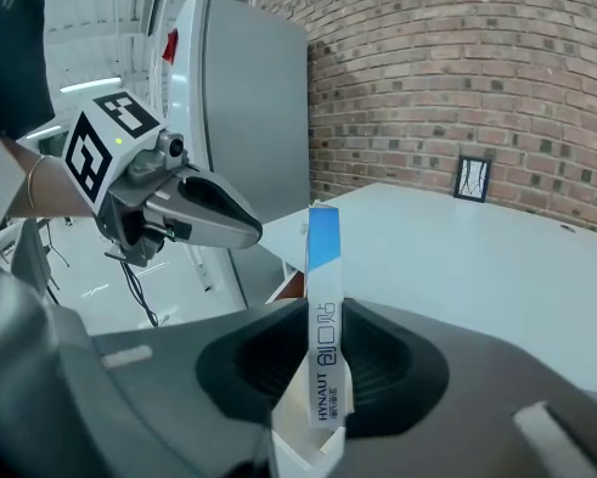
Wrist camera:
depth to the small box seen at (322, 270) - 121 mm
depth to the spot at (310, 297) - 119 mm
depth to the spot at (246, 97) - 558 mm
